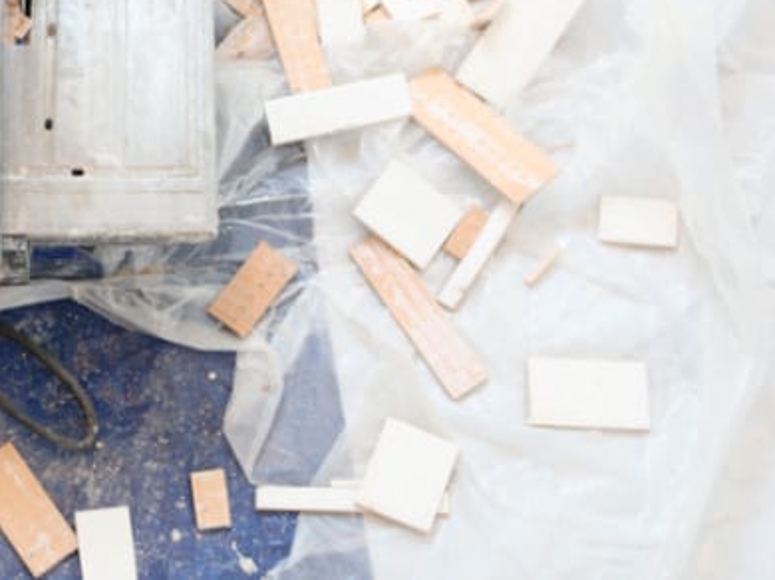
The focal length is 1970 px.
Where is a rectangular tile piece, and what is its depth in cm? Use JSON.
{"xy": [420, 318], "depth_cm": 159.0}
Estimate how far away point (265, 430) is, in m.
1.568
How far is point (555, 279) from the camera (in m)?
1.604
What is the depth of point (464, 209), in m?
1.620
